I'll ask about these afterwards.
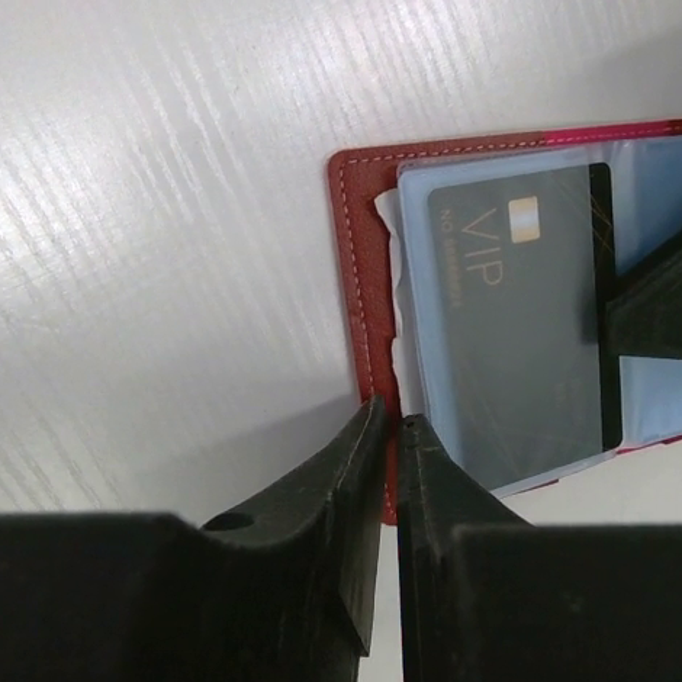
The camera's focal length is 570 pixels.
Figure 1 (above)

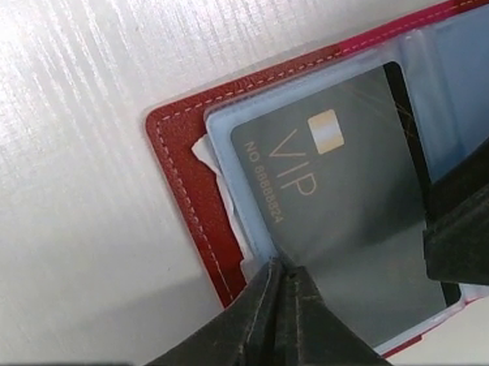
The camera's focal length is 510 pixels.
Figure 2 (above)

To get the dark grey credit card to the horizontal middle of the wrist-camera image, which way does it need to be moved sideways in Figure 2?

left

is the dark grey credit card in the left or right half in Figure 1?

right

